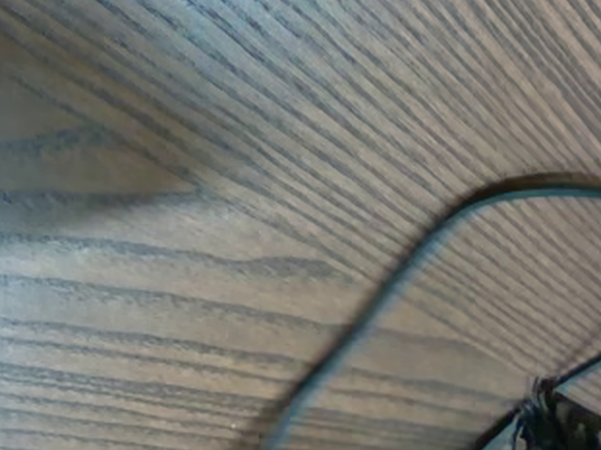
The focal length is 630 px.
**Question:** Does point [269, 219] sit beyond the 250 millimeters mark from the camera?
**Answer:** No

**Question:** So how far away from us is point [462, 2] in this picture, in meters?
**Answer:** Estimated at 0.167 meters.

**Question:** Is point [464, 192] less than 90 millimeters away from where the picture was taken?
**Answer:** No

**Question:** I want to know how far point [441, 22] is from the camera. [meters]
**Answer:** Its depth is about 0.167 meters.

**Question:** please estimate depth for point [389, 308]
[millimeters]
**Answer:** Estimated at 215 millimeters.

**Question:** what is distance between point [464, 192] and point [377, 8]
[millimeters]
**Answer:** About 71 millimeters apart.

